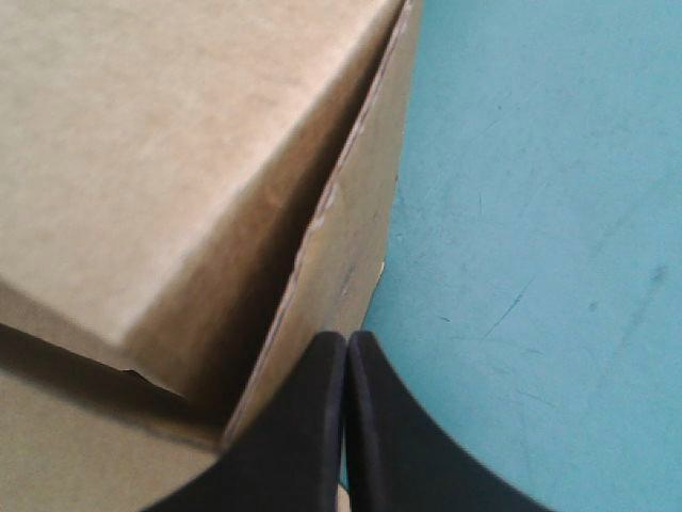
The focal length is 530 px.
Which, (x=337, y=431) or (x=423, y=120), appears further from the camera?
(x=423, y=120)

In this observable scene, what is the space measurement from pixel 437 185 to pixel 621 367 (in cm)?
12.7

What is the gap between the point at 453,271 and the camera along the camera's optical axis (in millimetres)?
274

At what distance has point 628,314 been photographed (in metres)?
0.26

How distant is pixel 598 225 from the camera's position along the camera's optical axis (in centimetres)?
27.4

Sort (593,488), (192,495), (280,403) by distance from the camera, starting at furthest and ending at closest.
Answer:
(593,488) > (280,403) > (192,495)

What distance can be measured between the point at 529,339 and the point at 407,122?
0.13 metres

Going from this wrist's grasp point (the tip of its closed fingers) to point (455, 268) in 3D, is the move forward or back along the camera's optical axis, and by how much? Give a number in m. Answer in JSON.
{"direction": "forward", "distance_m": 0.152}

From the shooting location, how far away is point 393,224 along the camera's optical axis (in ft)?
0.93

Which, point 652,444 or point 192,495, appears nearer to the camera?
point 192,495

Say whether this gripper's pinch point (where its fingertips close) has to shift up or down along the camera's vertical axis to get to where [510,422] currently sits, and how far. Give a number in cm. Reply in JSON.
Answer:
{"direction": "down", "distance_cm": 6.0}

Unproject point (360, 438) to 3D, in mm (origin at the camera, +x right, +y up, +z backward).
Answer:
(3, -32, -80)

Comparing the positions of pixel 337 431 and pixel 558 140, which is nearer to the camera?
pixel 337 431

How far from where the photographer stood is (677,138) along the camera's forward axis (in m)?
0.28

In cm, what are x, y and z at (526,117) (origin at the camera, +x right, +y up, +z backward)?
(10.2, 6.2, -29.0)

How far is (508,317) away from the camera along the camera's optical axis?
26.7 centimetres

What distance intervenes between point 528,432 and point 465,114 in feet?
0.55

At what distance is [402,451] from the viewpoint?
74 mm

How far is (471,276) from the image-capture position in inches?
10.75

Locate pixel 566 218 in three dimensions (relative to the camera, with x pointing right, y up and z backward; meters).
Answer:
(0.118, 0.007, -0.276)

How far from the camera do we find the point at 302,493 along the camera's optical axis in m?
0.06

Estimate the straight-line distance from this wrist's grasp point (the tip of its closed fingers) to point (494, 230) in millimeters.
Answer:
178

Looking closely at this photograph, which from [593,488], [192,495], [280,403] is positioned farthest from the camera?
[593,488]

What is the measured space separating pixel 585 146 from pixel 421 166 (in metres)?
0.09

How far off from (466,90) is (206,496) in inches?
10.76

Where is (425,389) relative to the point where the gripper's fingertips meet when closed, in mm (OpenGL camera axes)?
(41, -46, -139)

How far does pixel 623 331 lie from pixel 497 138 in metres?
0.12
